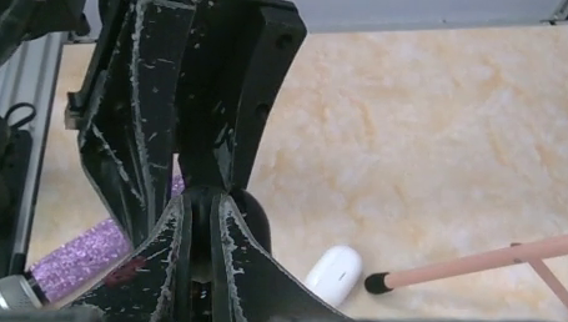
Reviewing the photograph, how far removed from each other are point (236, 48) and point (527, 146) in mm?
520

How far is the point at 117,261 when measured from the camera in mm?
517

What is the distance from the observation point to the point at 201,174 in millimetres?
248

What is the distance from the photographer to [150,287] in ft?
0.275

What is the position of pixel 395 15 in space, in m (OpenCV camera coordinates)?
(0.162, -0.215, 0.811)

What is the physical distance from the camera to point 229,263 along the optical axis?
9.6cm

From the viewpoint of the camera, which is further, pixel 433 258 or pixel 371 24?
pixel 371 24

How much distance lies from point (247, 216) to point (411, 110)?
0.492m

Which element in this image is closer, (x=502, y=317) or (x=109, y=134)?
(x=109, y=134)

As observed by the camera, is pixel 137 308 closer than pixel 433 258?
Yes

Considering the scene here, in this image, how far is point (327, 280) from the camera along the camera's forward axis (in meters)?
0.519

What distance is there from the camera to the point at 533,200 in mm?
615

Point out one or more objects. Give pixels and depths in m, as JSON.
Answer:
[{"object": "purple-handled microphone", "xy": [78, 255], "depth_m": 0.491}]

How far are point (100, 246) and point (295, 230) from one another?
19.7 cm

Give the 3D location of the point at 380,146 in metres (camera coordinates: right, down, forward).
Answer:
(0.108, -0.017, 0.637)

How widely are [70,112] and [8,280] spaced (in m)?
0.297

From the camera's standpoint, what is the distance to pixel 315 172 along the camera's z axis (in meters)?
0.609

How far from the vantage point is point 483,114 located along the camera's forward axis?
0.677m
